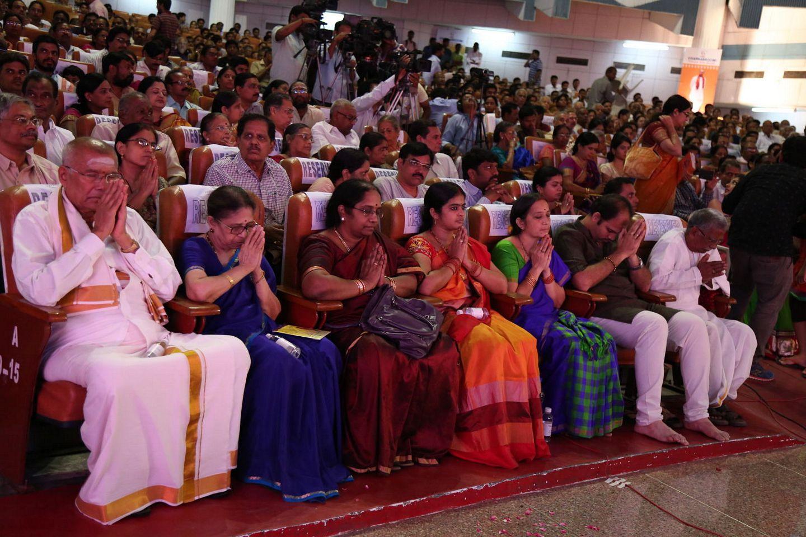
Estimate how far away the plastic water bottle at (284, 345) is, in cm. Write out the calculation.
Edges: (268, 333), (300, 356)
True span ≈ 13.9 cm
Span in the image = √((300 - 268)² + (356 - 333)²) = 39 px
Focal length ≈ 750 px
Depth = focal length × true span / span in the image = 750 × 13.9 / 39 = 267.3 cm
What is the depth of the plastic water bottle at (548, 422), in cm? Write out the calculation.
Edges: (547, 406), (547, 441)
True span ≈ 15.5 cm
Span in the image = 441 - 406 = 35 px
Depth = focal length × true span / span in the image = 750 × 15.5 / 35 = 332.1 cm
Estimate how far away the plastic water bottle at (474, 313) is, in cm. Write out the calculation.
Edges: (457, 310), (488, 316)
True span ≈ 14.1 cm
Span in the image = √((488 - 457)² + (316 - 310)²) = 32 px
Depth = focal length × true span / span in the image = 750 × 14.1 / 32 = 330.5 cm
